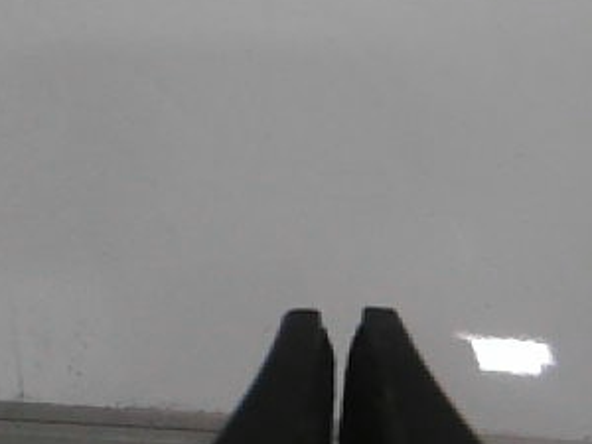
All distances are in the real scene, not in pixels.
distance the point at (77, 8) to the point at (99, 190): 1.3 inches
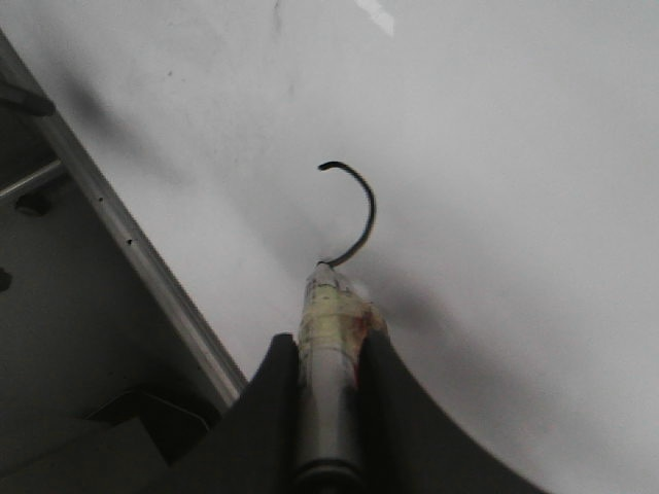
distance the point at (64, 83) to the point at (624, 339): 12.4 inches
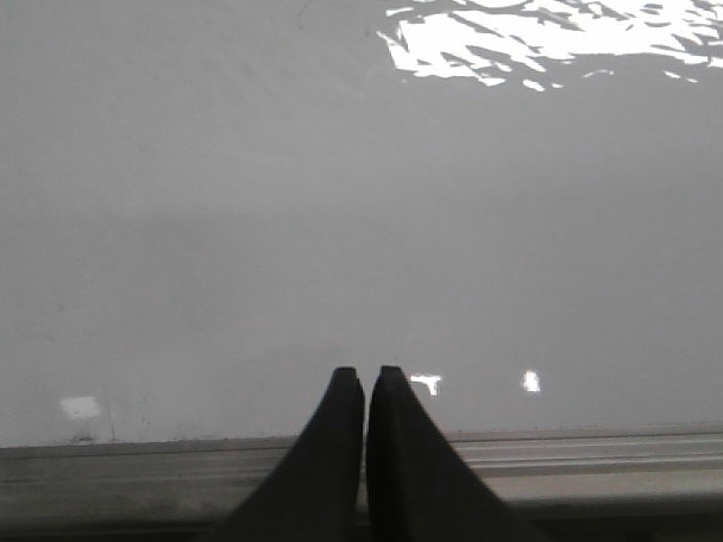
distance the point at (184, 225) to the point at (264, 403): 2.1 inches
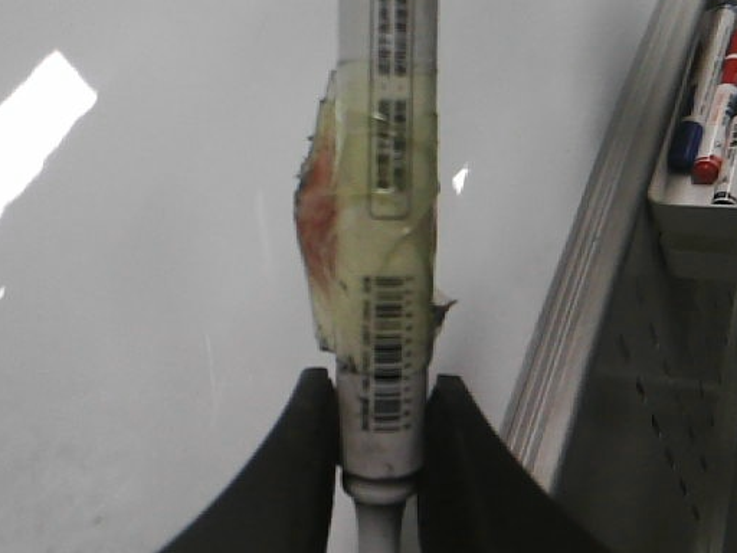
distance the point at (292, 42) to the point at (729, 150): 12.5 inches
